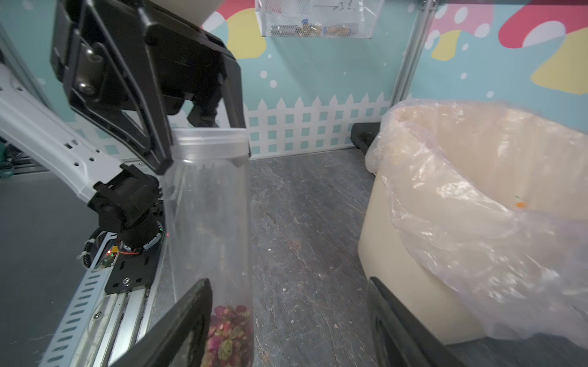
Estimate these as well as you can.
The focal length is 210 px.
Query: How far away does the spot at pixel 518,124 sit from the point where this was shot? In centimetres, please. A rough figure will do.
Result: 28 centimetres
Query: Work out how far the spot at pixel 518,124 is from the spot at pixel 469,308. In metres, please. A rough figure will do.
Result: 0.27 metres
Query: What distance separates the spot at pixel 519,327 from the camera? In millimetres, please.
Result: 132 millimetres
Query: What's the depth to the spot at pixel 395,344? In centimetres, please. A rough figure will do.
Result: 7 centimetres
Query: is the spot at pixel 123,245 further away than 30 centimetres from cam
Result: Yep
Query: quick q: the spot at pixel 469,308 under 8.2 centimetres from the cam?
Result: Nope
